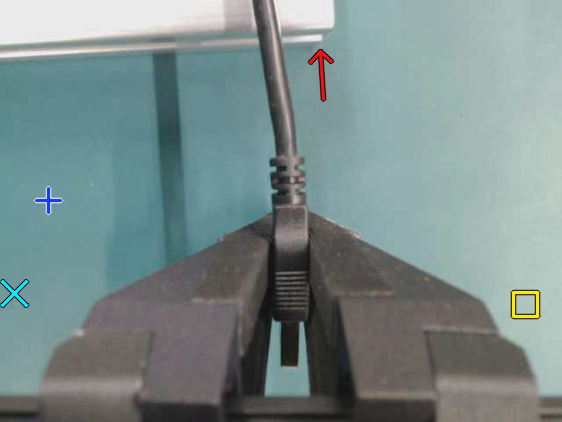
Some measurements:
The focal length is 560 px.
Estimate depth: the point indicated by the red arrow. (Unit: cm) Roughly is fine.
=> 17 cm.
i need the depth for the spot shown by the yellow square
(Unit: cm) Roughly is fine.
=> 18 cm.
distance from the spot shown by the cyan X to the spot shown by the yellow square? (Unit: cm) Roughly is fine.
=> 16 cm.
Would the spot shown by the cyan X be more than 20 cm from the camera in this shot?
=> No.
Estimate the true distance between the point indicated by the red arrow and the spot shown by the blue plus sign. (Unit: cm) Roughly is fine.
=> 9 cm.
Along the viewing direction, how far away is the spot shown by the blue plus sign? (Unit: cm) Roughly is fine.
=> 17 cm.
